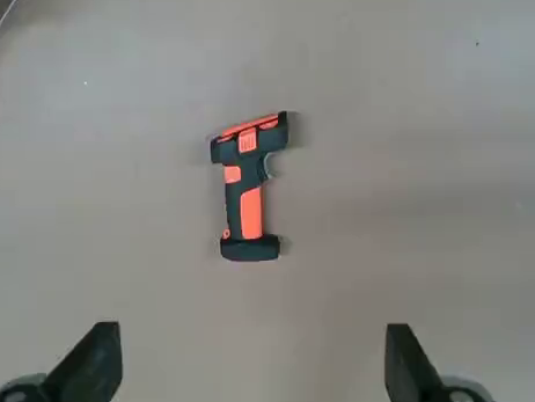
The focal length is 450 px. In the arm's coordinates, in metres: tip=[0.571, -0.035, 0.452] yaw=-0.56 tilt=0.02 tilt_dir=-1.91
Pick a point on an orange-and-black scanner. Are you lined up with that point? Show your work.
Orange-and-black scanner: at (243, 146)
Going straight down, the gripper lands at: (277, 172)
Error right in the picture ≈ -0.040 m
Error up in the picture ≈ 0.039 m
Picture right, in the arm's axes = (cos(yaw), sin(yaw)) = (cos(-0.56), sin(-0.56)) = (0.847, -0.531)
Picture up, in the arm's axes = (-sin(yaw), cos(yaw)) = (0.531, 0.847)
Move = error right × picture right + error up × picture up = -0.040 × (0.847, -0.531) + 0.039 × (0.531, 0.847) = (-0.013, 0.054) m
Target = tip + move = (0.571, -0.035) + (-0.013, 0.054) = (0.558, 0.019) m
Length of the move = √((-0.013)² + 0.054²) = 0.056 m
Lined up (within 0.02 m)? 0.056 ≥ 0.02, so no
